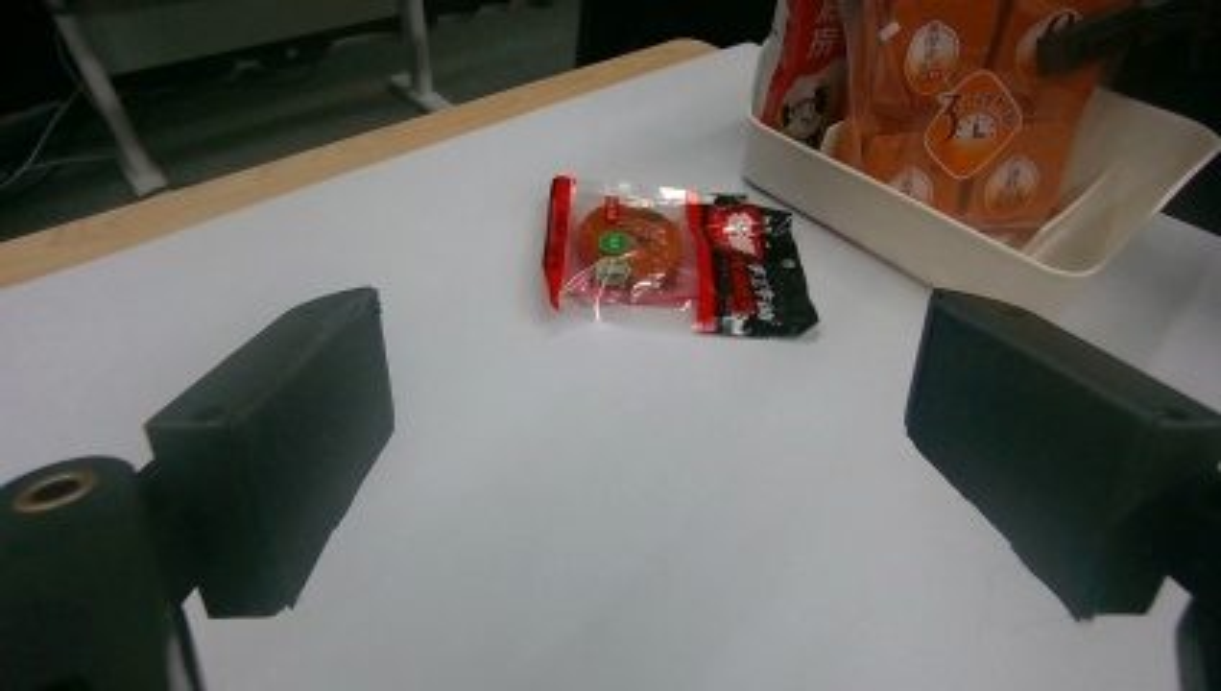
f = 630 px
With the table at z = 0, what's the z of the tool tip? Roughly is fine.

~0.16 meters

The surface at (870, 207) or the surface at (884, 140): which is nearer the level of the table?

the surface at (870, 207)

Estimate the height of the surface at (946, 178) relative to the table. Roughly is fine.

~0.05 meters

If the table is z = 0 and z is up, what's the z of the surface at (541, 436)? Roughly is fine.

~0.00 meters

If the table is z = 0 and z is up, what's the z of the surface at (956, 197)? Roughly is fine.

~0.04 meters

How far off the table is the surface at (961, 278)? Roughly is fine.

~0.02 meters

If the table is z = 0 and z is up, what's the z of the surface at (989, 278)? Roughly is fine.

~0.03 meters

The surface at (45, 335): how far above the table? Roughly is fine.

~0.00 meters

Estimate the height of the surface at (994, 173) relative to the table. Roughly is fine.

~0.05 meters

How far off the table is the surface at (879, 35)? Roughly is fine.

~0.12 meters

